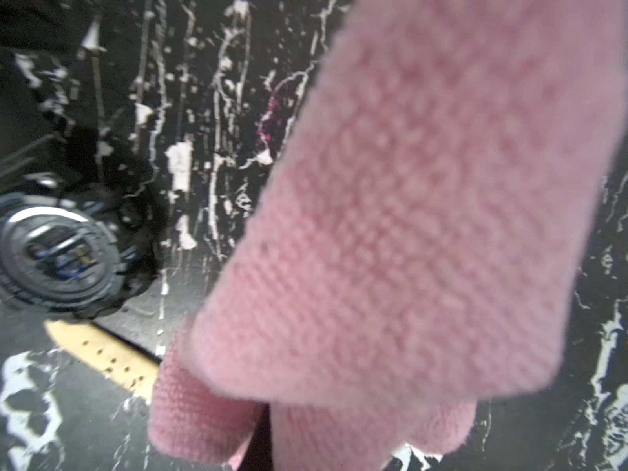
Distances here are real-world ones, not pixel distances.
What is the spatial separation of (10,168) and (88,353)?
7.5 cm

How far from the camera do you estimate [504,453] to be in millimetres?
147

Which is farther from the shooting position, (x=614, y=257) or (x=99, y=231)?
(x=614, y=257)

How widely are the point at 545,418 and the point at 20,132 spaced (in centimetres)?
28.1

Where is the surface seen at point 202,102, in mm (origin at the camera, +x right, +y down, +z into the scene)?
(-49, -54, 114)

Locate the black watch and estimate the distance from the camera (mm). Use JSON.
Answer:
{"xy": [49, 253], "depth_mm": 100}

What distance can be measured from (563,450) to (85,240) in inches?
10.29

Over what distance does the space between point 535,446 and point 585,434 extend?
31 millimetres

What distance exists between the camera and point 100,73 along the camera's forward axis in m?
0.108

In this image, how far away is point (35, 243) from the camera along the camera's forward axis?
0.098 metres

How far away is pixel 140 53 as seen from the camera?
11.0 cm

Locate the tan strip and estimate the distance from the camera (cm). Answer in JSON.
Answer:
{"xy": [102, 359], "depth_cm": 11.3}

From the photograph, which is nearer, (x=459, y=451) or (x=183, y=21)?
(x=183, y=21)

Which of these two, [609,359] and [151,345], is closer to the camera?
[151,345]

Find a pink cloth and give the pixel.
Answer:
(429,224)

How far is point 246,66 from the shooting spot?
11.5 cm

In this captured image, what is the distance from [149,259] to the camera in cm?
11.1

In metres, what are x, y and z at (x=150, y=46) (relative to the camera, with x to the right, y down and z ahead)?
(-0.069, -0.074, 0.110)

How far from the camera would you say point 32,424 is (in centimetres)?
11.4

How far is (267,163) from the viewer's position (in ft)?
0.392
